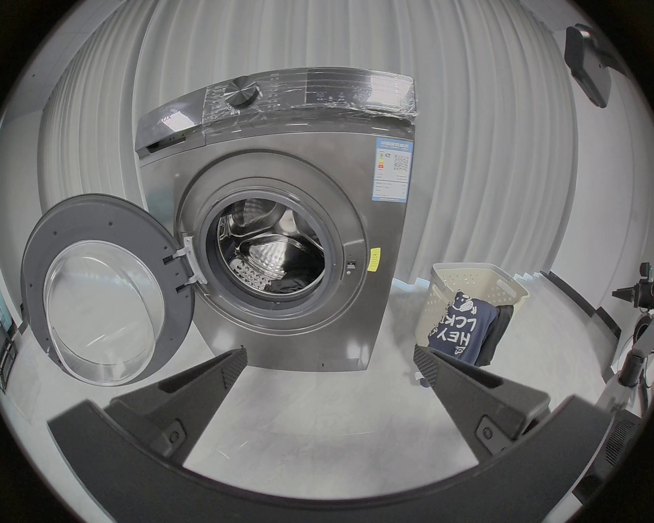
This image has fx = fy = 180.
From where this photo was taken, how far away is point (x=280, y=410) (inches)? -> 18.0 inches
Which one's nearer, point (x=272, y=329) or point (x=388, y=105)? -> point (x=388, y=105)
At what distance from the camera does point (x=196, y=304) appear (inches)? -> 17.2 inches
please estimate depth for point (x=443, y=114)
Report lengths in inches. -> 23.1 inches
